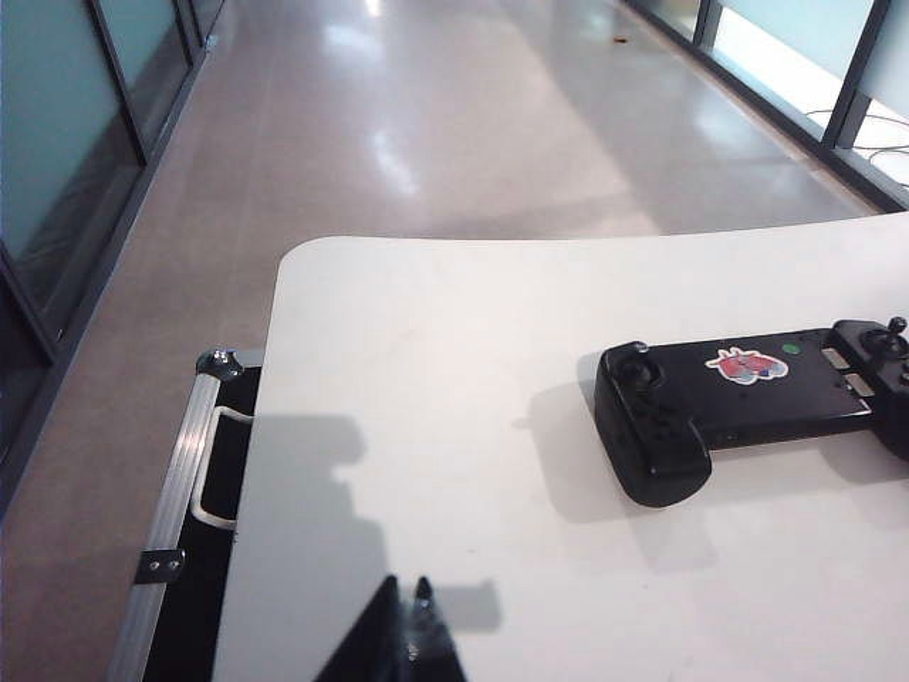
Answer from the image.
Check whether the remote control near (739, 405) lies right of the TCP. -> Yep.
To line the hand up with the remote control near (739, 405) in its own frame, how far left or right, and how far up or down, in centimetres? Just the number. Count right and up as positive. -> (17, -15)
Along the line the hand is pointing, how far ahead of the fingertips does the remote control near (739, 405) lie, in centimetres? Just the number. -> 27
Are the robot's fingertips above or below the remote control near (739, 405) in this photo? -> Below.
